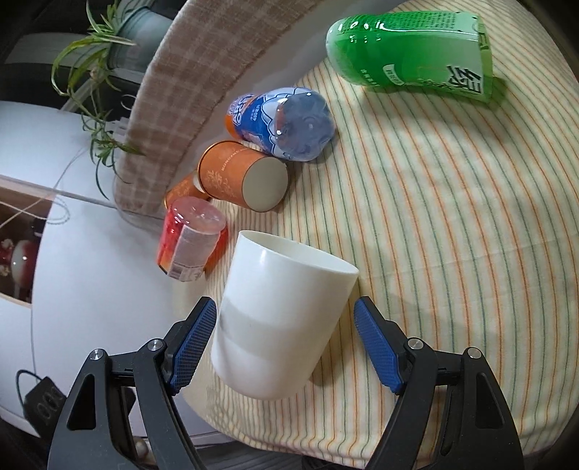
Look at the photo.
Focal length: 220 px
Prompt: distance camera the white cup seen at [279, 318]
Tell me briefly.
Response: Looks like 9.7 centimetres.

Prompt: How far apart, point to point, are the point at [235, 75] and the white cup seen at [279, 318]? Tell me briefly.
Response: It's about 30.4 centimetres.

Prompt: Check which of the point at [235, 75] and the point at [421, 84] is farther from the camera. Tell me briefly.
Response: The point at [235, 75] is further away.

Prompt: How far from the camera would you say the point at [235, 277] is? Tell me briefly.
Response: I'd say 10.8 centimetres.

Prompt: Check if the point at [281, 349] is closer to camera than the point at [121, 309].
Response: yes

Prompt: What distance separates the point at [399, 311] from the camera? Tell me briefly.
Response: Looks like 11.0 centimetres.

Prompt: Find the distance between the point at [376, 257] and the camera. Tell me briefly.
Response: The point at [376, 257] sits about 12.9 centimetres away.

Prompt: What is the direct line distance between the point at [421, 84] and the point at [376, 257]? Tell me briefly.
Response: About 12.2 centimetres, straight-line.

